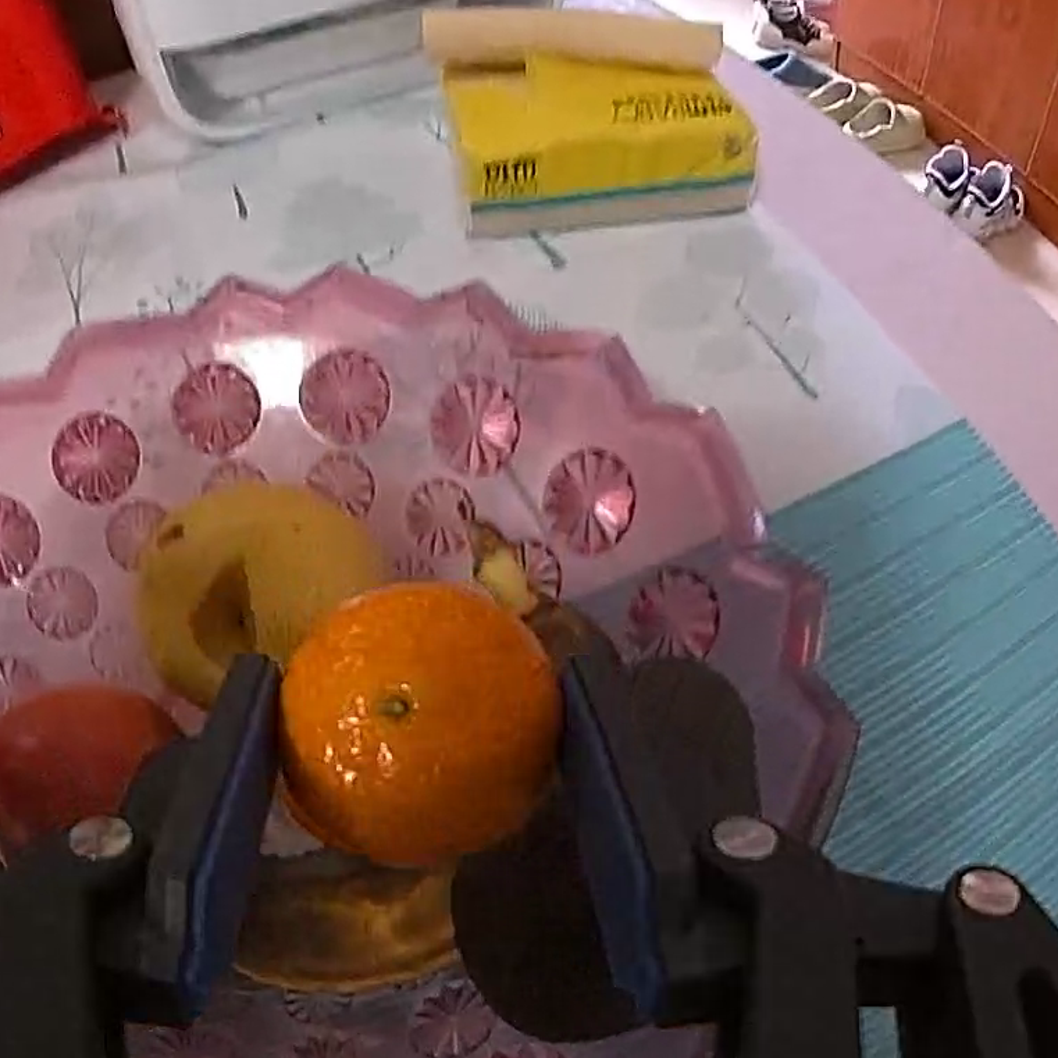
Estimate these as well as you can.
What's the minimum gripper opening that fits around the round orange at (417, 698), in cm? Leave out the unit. 3.6
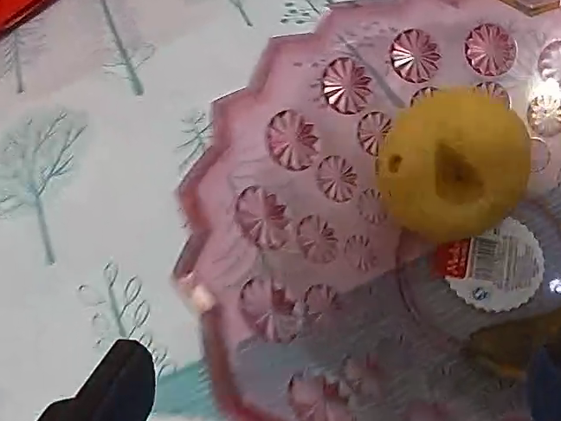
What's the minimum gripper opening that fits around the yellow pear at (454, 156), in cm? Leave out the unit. 6.9
